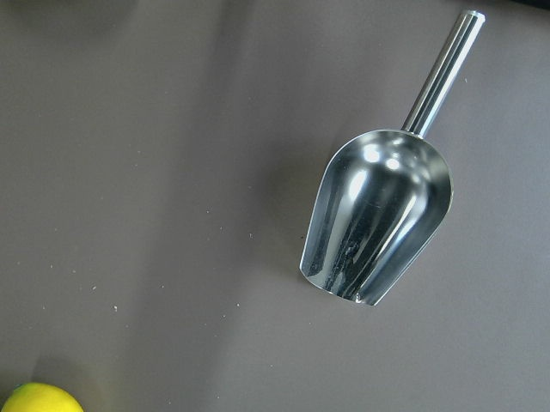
Estimate how far from the lens the metal scoop seen at (379, 219) is. A rough figure will do. Tell me briefly. Answer: Around 13 inches.
Order point (114, 312) and point (422, 160) by distance to the camera: which is closest? Answer in a sentence. Answer: Point (422, 160) is closest.
From where this photo was taken, how far away is point (476, 165)? A rough figure will do. Tell me briefly. Answer: 13 inches from the camera.
Point (184, 316) is how far from the camera? A rough figure will do. Tell me briefly. Answer: Maybe 14 inches.
how far is the metal scoop seen at (379, 219) from point (30, 217) in real life
A rough figure will do. Answer in a sentence. Answer: They're about 12 inches apart.
